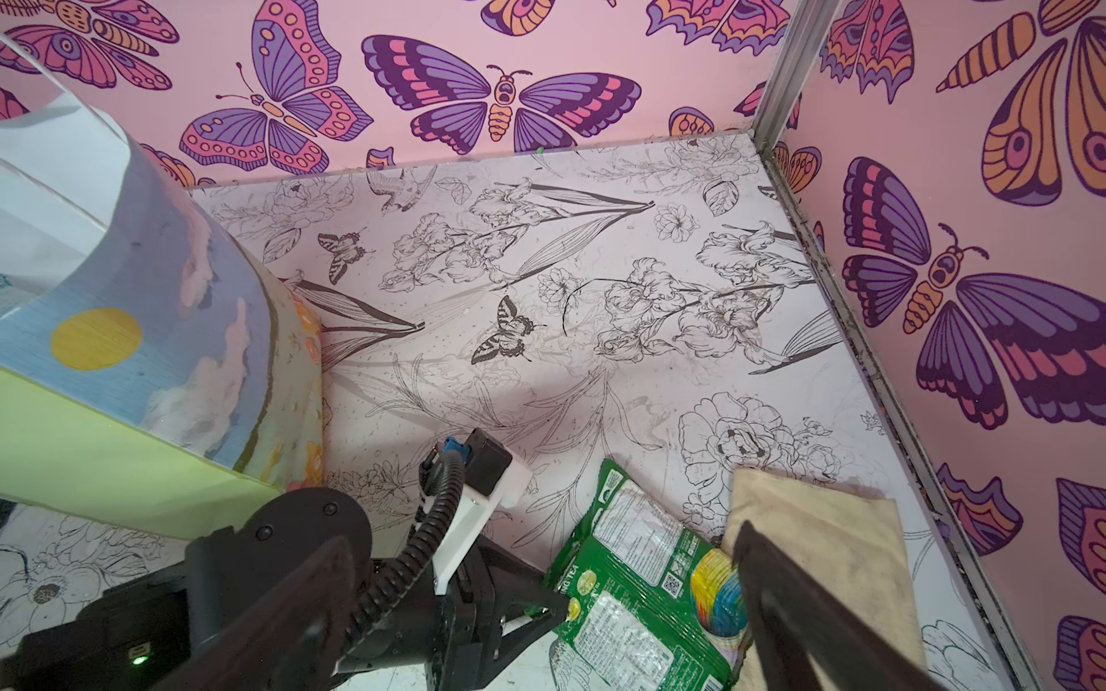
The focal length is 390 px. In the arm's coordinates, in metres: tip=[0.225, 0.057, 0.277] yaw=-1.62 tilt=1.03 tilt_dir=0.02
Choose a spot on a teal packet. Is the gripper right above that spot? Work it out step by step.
Teal packet: pixel (658, 620)
Going straight down, the gripper lands at: (579, 589)
Gap right in the picture ≈ 0.057 m
Gap up in the picture ≈ -0.018 m
Picture right, in the arm's axes = (cos(yaw), sin(yaw)) = (cos(-1.62), sin(-1.62)) = (-0.049, -0.999)
Picture up, in the arm's axes = (-sin(yaw), cos(yaw)) = (0.999, -0.049)
Move = gap right × picture right + gap up × picture up = 0.057 × (-0.049, -0.999) + (-0.018) × (0.999, -0.049) = (-0.021, -0.056) m
New position = tip + move = (0.225, 0.057) + (-0.021, -0.056) = (0.204, 0.001) m
Distance to move = √((-0.021)² + (-0.056)²) = 0.060 m
Lined up (within 0.02 m)? 0.060 ≥ 0.02, so no
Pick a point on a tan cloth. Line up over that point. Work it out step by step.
Tan cloth: pixel (835, 531)
Going straight down, the gripper lands at: (579, 589)
Gap right in the picture ≈ 0.209 m
Gap up in the picture ≈ 0.038 m
Picture right, in the arm's axes = (cos(yaw), sin(yaw)) = (cos(-1.62), sin(-1.62)) = (-0.049, -0.999)
Picture up, in the arm's axes = (-sin(yaw), cos(yaw)) = (0.999, -0.049)
Move = gap right × picture right + gap up × picture up = 0.209 × (-0.049, -0.999) + 0.038 × (0.999, -0.049) = (0.028, -0.211) m
New position = tip + move = (0.225, 0.057) + (0.028, -0.211) = (0.253, -0.154) m
Distance to move = √(0.028² + (-0.211)²) = 0.213 m
Lined up to begin with (within 0.02 m)? 0.213 ≥ 0.02, so no
